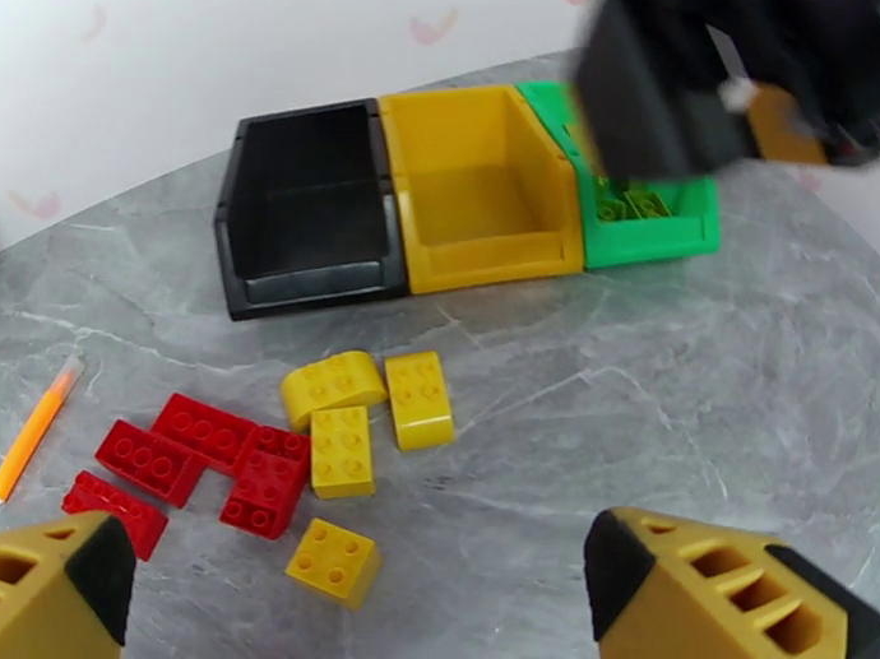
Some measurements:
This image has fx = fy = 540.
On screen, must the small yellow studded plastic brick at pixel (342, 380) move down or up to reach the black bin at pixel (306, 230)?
up
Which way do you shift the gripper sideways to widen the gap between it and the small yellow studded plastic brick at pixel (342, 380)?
right
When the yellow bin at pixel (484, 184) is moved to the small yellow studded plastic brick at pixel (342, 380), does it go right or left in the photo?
left
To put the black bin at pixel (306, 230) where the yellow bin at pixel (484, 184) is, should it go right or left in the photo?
right
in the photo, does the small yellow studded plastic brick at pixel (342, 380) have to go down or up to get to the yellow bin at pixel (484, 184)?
up
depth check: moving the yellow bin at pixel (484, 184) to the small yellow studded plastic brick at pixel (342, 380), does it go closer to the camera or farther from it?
closer
